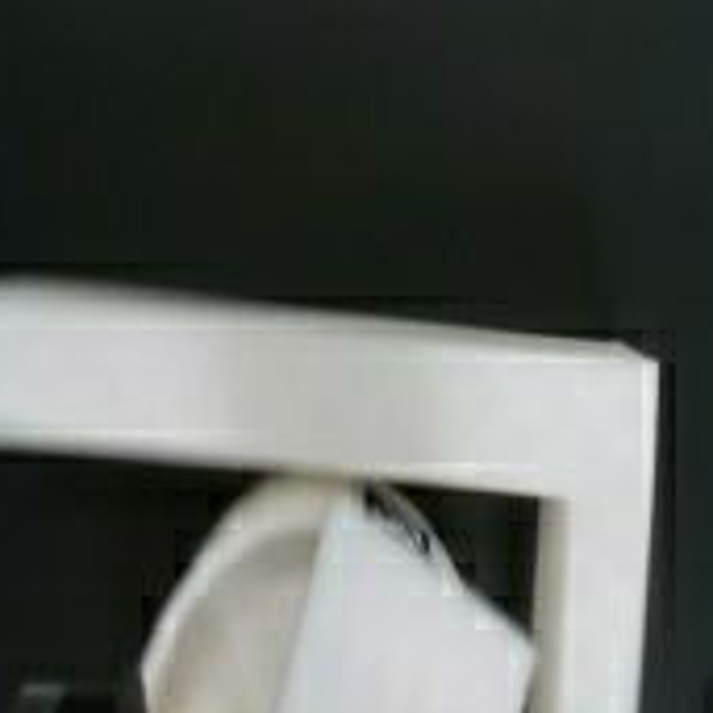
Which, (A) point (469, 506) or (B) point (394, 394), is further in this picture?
(A) point (469, 506)

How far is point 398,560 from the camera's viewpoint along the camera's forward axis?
3.67 inches

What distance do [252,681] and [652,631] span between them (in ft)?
0.39

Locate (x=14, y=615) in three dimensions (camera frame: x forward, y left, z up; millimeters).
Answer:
(199, 101, -43)

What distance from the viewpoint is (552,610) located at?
0.17m

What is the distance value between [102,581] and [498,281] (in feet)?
0.41

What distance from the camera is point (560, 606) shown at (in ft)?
0.54

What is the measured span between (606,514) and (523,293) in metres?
0.04

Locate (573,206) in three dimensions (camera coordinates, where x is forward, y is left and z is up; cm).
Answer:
(18.4, -6.1, 2.4)

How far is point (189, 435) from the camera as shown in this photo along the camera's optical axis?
6.38 inches

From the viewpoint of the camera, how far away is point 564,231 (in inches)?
7.26

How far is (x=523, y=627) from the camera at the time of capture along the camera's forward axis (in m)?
0.19

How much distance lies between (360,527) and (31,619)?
0.480 ft

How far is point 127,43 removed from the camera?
0.19 meters

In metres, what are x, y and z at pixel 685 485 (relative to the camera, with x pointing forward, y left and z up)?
(0.188, -0.096, -0.021)

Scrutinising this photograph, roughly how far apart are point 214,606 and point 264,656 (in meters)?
0.02

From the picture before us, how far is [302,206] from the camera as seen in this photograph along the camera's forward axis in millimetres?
187

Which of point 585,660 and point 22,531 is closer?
point 585,660

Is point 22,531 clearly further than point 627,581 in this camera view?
Yes

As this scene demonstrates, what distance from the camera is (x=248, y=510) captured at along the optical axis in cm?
16.9
